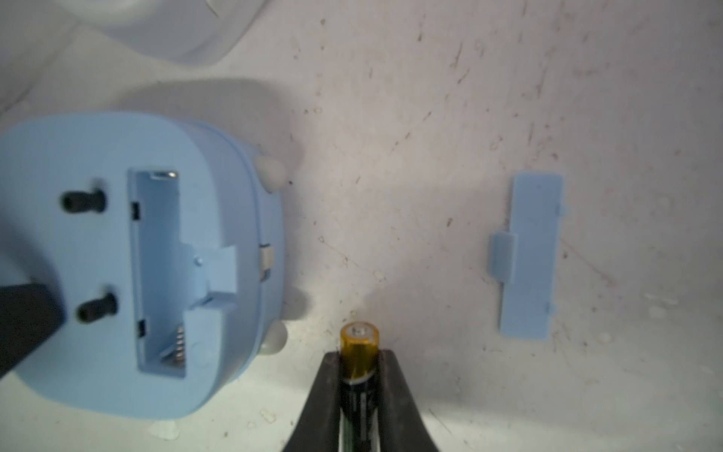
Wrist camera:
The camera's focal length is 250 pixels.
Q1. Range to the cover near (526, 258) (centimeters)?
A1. Approx. 9.4 cm.

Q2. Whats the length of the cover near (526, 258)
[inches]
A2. Approx. 2.3 in.

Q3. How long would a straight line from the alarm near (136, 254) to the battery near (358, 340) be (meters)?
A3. Approx. 0.073 m.

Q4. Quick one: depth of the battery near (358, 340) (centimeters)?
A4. Approx. 8.6 cm.

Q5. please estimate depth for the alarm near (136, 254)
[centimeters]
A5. Approx. 7.6 cm.

